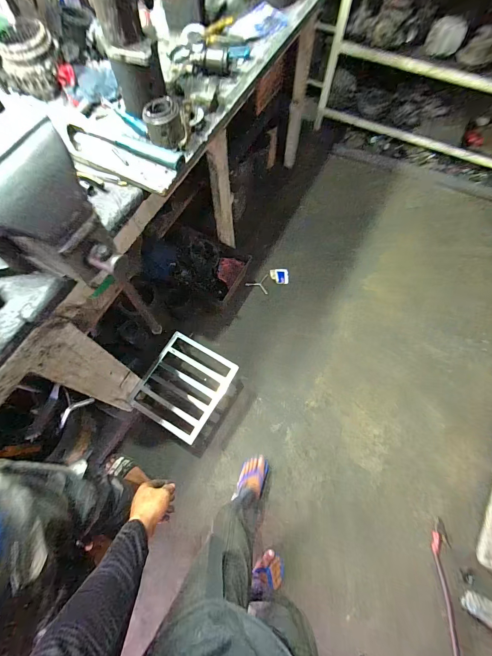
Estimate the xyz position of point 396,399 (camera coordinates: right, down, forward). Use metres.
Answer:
(0.685, 0.328, 1.420)

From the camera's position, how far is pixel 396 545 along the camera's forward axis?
120.6 cm

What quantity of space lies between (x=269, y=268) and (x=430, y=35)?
4.705ft

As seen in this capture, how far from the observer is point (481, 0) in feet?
4.812

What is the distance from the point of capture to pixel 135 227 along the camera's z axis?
0.775 metres

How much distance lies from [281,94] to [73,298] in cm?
145.9

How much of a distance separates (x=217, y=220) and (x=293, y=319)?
2.012ft

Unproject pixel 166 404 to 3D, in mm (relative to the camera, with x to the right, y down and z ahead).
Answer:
(-320, 304, 1190)

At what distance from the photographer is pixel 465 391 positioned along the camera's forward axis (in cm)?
147.7

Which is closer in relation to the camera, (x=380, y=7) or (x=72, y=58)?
(x=72, y=58)

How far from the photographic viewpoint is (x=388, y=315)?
1.632 m

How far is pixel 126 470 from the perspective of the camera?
121.1 cm

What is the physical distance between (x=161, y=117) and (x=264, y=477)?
1244 millimetres

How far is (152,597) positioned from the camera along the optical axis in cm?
109.0

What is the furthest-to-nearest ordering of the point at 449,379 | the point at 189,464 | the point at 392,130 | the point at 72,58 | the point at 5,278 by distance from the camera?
the point at 392,130
the point at 449,379
the point at 189,464
the point at 72,58
the point at 5,278

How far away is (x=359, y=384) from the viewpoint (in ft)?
4.711

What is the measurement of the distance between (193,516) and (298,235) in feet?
4.953

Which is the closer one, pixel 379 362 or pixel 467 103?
pixel 379 362

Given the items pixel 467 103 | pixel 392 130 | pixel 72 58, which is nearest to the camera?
pixel 72 58

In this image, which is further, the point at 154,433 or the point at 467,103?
the point at 467,103

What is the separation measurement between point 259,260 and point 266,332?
433 mm

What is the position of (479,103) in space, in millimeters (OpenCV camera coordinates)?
(1317, -1272, 1796)

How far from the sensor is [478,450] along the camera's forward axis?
1.375 meters
